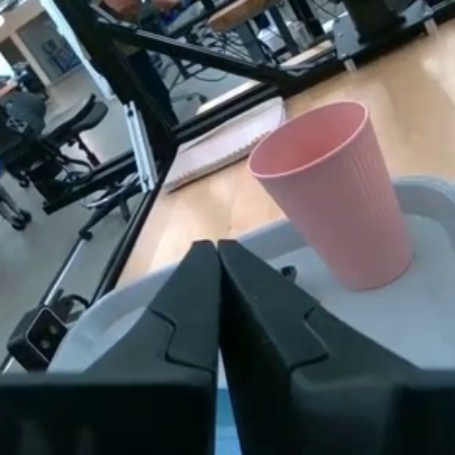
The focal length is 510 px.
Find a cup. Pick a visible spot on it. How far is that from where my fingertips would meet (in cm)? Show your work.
Where the fingertips would meet: at (223, 260), depth ≈ 10.9 cm
Cup: at (344, 191), depth ≈ 29.3 cm
Ahead = object depth - fingertip depth = 29.3 - 10.9 = 18.4 cm
Right of the fingertips ≈ 8.8 cm
Down from the fingertips ≈ -0.9 cm
Total distance = √(ahead² + right² + down²) = √(18.4² + 8.8² + (-0.9)²) = 20.4 cm
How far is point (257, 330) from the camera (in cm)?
7.0
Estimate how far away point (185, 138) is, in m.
0.823
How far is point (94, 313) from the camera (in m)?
0.484
